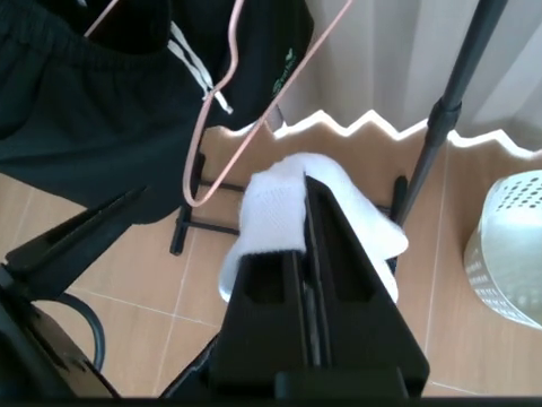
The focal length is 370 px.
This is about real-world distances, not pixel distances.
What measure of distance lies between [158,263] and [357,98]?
0.931 meters

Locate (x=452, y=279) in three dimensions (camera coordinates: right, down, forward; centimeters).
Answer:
(57.7, 24.3, 115.4)

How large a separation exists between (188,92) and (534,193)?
98.8 cm

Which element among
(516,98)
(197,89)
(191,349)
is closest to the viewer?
(197,89)

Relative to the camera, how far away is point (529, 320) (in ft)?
2.625

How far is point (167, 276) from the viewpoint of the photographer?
1.369 m

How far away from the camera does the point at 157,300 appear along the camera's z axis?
1.353m

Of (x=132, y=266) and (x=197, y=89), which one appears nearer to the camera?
(x=197, y=89)

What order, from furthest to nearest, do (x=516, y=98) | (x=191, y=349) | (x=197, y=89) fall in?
(x=191, y=349) → (x=516, y=98) → (x=197, y=89)

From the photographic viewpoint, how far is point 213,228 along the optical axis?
1372 millimetres

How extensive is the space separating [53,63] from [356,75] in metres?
0.816

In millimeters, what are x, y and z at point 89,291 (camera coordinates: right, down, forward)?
(-716, 346, 1424)

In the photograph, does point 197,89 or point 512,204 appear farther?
point 512,204

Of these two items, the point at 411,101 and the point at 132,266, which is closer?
the point at 411,101

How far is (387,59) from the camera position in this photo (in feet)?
3.021

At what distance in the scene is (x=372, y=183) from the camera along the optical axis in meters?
1.289

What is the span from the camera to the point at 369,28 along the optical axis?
33.12 inches

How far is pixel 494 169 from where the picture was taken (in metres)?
1.212

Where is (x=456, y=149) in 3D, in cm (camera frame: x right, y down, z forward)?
(64.3, -18.6, 125.6)

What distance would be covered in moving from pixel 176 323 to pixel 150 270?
22.8 centimetres

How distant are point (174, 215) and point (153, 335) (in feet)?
1.478

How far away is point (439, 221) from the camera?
3.961ft

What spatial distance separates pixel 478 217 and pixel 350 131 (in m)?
0.522
